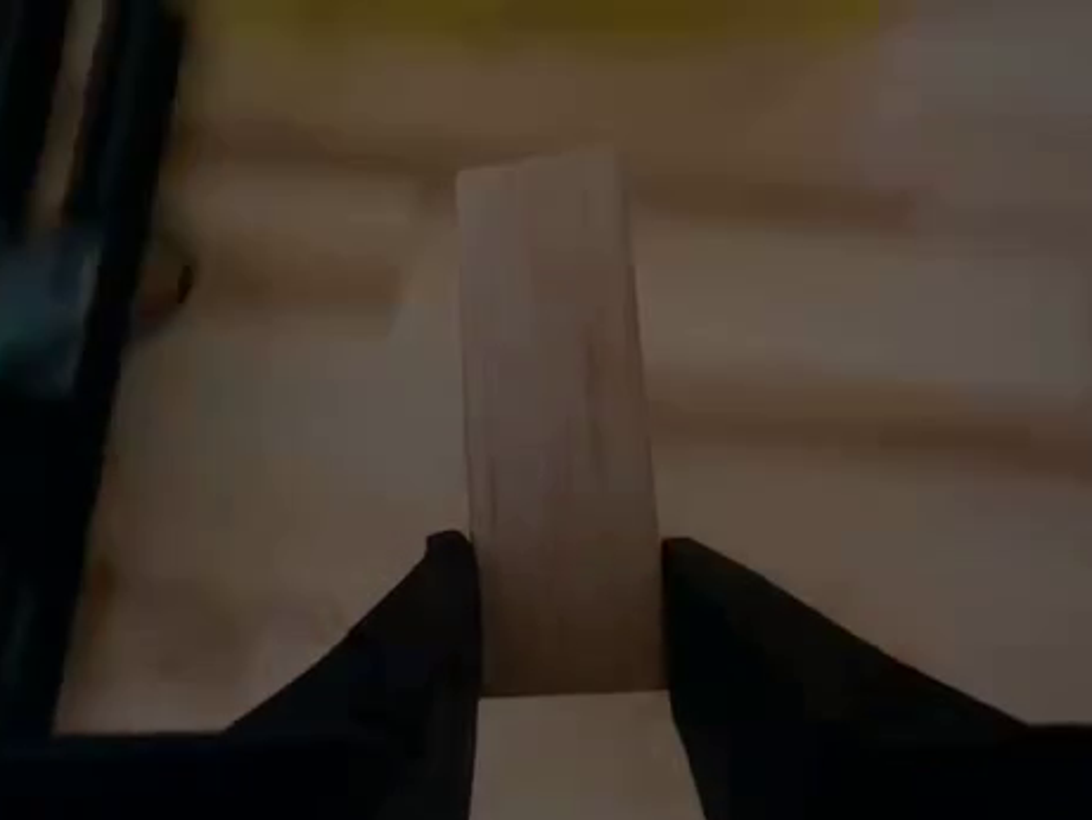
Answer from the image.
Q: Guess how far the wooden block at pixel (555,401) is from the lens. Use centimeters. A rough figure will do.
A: Approximately 10 cm
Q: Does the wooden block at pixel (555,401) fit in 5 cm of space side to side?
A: Yes
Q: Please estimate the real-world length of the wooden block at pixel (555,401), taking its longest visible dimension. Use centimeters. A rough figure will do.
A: Approximately 7 cm
